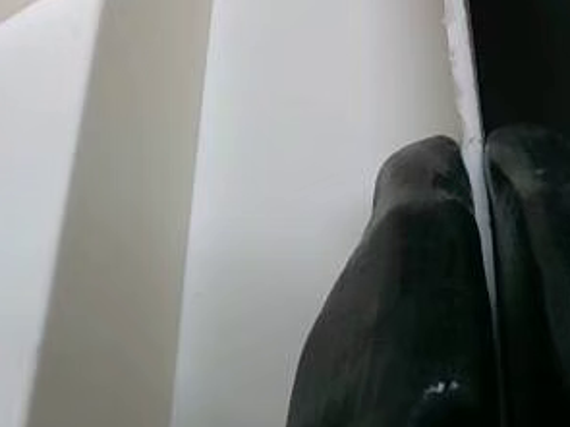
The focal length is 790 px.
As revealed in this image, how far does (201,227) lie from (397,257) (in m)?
0.087

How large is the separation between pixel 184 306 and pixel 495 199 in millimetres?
78

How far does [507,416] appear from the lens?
70 millimetres

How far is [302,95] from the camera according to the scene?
15.9 centimetres

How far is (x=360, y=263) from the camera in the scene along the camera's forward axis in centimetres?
7.6

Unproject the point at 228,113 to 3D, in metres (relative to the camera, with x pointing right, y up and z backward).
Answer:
(-0.011, 0.021, -0.165)

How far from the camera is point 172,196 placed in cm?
15.3

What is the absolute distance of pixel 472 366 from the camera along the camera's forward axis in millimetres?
61

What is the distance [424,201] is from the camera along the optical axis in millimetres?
77

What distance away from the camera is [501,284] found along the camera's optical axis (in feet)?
0.240

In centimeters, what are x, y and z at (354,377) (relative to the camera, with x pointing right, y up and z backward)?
(0.6, -1.3, -6.3)

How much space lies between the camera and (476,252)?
73 millimetres

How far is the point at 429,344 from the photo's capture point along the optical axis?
0.200 feet

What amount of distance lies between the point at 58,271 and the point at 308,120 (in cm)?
5.4

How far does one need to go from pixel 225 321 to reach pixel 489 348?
81 millimetres

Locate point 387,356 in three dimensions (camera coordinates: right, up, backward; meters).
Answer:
(0.008, -0.011, -0.061)

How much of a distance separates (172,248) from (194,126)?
1.12 inches
